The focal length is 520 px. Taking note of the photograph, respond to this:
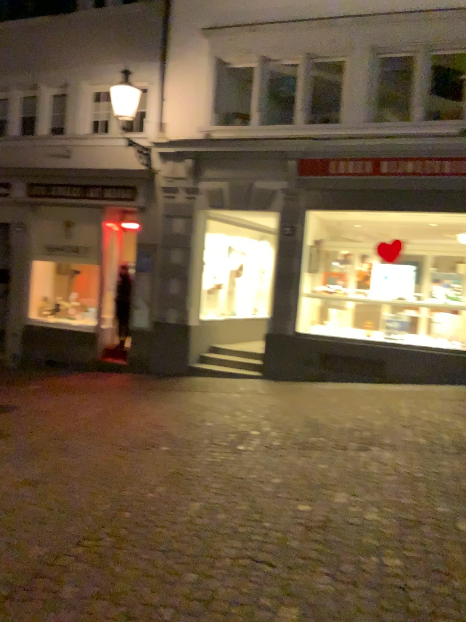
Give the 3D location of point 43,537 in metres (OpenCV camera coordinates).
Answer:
(-1.11, 1.37, 3.05)

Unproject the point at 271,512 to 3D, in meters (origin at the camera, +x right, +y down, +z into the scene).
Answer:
(0.25, 1.32, 3.29)

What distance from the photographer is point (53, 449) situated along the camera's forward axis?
4652 millimetres

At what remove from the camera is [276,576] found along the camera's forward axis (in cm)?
253

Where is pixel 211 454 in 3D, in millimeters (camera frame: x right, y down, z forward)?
(-179, 1285, 4445)

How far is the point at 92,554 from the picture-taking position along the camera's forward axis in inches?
111

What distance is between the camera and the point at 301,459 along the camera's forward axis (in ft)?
14.3

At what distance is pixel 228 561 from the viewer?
2.69 meters

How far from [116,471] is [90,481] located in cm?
24

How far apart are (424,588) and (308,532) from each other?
773 mm

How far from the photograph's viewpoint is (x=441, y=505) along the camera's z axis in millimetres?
3371

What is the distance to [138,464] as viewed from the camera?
14.0 ft

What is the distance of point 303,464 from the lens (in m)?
4.23

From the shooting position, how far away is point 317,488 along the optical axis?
146 inches
